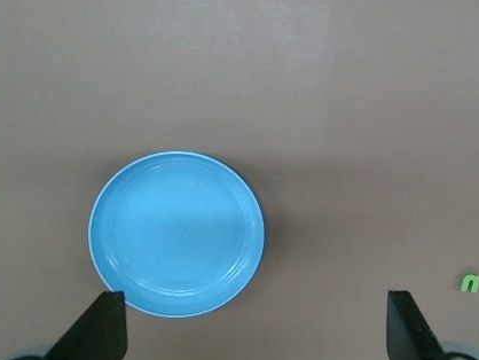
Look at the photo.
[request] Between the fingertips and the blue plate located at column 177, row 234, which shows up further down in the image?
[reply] The fingertips are further down in the image.
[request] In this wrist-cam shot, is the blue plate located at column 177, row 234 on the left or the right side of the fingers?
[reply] The answer is left.
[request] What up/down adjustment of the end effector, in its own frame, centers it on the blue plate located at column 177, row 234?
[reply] Move 9.1 centimetres down.
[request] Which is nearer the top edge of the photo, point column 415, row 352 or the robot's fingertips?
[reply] The robot's fingertips are nearer the top of the photo than point column 415, row 352.
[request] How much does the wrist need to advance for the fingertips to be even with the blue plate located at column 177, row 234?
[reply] I'd say 35.8 centimetres.
